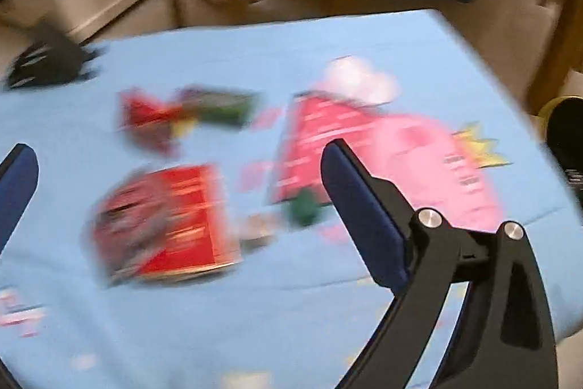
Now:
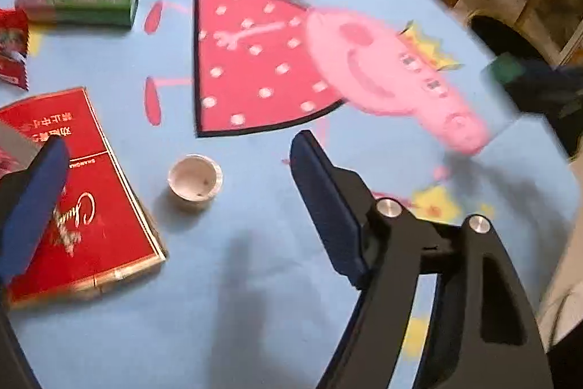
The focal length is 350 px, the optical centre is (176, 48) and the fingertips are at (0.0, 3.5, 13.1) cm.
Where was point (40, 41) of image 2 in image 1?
[186, 131]
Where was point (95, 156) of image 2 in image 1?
[209, 204]
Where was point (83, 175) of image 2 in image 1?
[200, 214]
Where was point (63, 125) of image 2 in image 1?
[194, 185]
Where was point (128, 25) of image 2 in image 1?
[245, 124]
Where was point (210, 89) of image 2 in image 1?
[290, 173]
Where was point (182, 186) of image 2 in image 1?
[247, 229]
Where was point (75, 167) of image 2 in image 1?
[196, 209]
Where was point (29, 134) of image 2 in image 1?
[172, 189]
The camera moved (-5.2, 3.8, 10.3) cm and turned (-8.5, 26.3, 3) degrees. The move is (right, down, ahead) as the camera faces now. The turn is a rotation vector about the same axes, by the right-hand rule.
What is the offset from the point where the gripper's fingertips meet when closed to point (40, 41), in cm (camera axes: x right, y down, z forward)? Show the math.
Match in image 1: (186, 131)
Lens distortion: small
Corrected for the turn = (186, 131) rotated by (8.5, -26.3, -3) degrees = (20, 86)
Parallax in y = 86 - 41 = 45 px
Pixels from centre = 86 - 48 = 38 px
Depth = (focal length * move down - pixels from centre * move ahead) / parallax = (350 * 3.8 - 38 * 10.3) / 45 = (1330 - 391.4) / 45 = 938.6 / 45 = 20.9 cm
Right of the camera: about -8.6 cm
Down from the camera: about -0.4 cm
From the fingertips = (right, down, depth) - fingertips = (-8.6, -0.4, 20.9) - (0.0, 3.5, 13.1) = (-8.6, -3.9, 7.8) cm
Between the fingers? no
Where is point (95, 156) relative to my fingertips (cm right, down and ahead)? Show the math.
Match in image 1: (209, 204)
Lens distortion: too large to triangulate
Depth by eye: about 14.9 cm
Right of the camera: about -3.6 cm
Down from the camera: about 4.8 cm
From the fingertips = (right, down, depth) - fingertips = (-3.6, 4.8, 14.9) - (0.0, 3.5, 13.1) = (-3.6, 1.3, 1.8) cm
Between the fingers? no
